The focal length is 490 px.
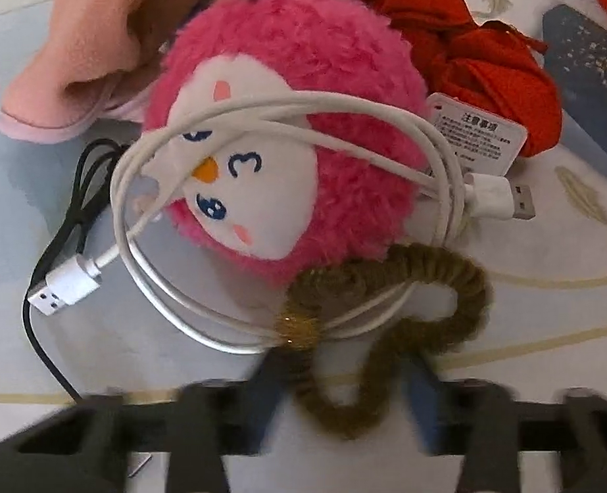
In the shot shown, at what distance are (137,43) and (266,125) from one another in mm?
102

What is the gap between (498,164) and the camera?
184 mm

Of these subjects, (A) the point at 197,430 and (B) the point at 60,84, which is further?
(B) the point at 60,84

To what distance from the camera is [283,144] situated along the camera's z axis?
0.440ft

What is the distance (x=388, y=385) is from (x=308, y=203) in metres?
0.07

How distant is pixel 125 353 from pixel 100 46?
0.12 metres

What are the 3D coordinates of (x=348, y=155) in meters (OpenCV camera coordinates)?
(0.012, -0.025, 0.133)

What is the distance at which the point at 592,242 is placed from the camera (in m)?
0.20

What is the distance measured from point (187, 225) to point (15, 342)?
0.10 metres

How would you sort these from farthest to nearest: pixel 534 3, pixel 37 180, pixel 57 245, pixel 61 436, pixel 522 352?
pixel 534 3, pixel 37 180, pixel 57 245, pixel 522 352, pixel 61 436

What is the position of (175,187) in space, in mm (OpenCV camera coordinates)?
(-41, -18, 151)

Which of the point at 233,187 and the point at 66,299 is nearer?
the point at 233,187

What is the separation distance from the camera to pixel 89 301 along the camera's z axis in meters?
0.19

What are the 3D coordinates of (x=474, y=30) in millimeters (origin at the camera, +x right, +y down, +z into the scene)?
(78, -101, 203)

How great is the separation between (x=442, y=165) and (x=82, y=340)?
0.15 metres

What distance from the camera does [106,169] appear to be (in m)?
0.22

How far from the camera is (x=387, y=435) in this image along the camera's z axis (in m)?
0.16

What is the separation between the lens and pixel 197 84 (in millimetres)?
143

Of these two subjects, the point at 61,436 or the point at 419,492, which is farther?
the point at 419,492

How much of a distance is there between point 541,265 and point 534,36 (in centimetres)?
17.1

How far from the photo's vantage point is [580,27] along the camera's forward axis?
0.920 feet

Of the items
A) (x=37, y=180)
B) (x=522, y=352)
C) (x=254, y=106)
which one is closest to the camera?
(x=254, y=106)

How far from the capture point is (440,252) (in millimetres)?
154
